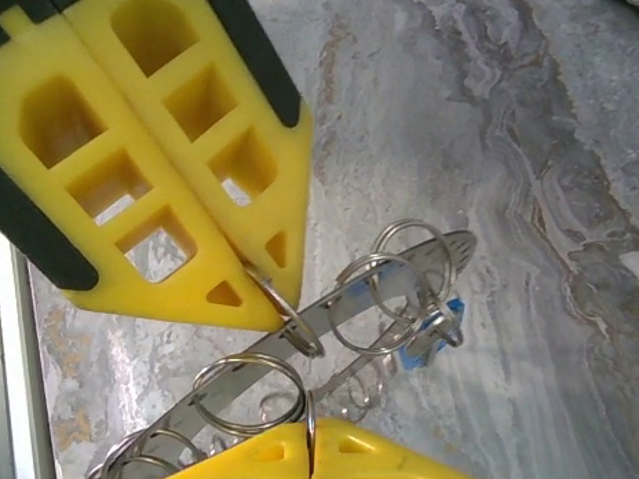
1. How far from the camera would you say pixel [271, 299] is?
About 0.096 m.
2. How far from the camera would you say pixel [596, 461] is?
About 0.224 m.
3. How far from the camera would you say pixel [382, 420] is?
About 0.238 m.
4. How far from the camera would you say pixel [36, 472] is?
About 0.241 m.
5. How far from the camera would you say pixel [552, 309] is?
About 0.253 m.
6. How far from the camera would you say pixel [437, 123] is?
About 0.303 m.
